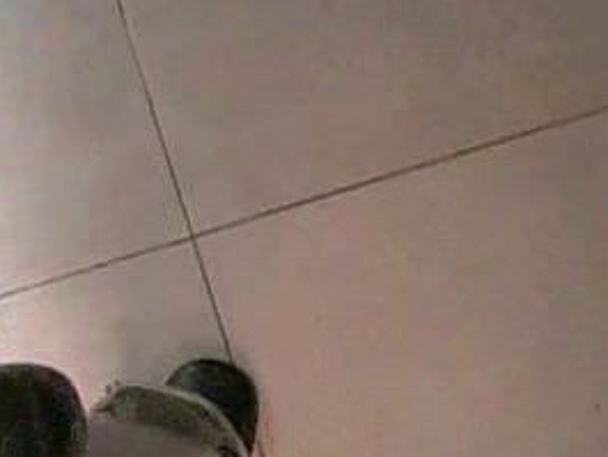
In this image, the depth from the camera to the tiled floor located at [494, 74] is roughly 63.7 centimetres.
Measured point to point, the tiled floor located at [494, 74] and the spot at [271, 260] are 19.5 centimetres apart.
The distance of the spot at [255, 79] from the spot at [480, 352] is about 23.6 centimetres.
